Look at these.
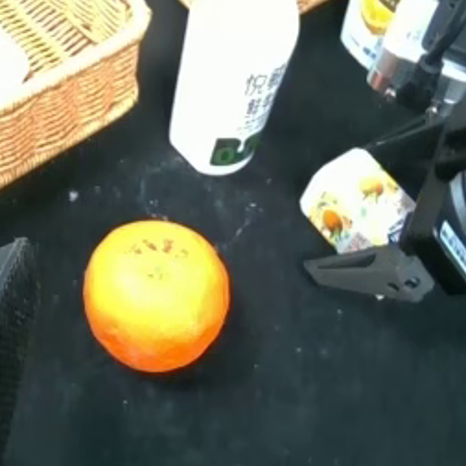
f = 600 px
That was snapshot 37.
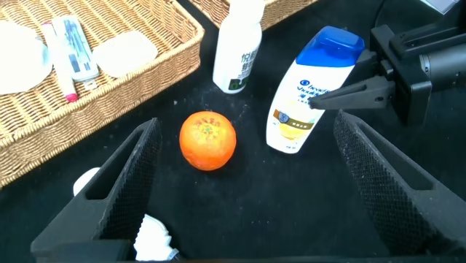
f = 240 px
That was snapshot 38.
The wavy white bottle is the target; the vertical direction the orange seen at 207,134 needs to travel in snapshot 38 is up.
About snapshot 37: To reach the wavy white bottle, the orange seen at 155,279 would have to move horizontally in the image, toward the right.
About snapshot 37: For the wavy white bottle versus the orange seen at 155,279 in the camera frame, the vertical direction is up.
